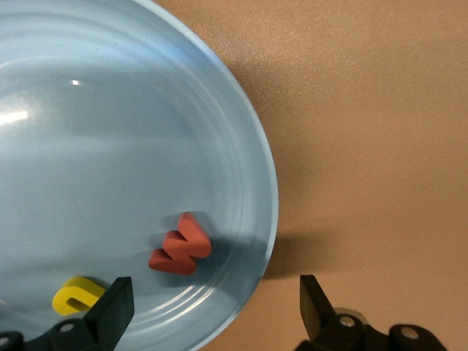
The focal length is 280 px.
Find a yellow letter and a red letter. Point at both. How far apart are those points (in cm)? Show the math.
Yellow letter: pixel (77, 294), depth ≈ 15.3 cm
Red letter: pixel (180, 248), depth ≈ 14.9 cm
Difference across the image ≈ 6.3 cm
Depth difference = 15.3 - 14.9 = 0.4 cm
Straight-line distance = sqrt(difference across the image^2 + depth difference^2) = sqrt(6.3^2 + 0.4^2) = 6.3 cm
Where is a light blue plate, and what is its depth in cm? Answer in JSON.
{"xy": [110, 146], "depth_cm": 13.7}
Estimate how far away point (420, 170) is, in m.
0.16
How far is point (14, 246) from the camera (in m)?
0.15
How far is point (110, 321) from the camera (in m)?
0.12
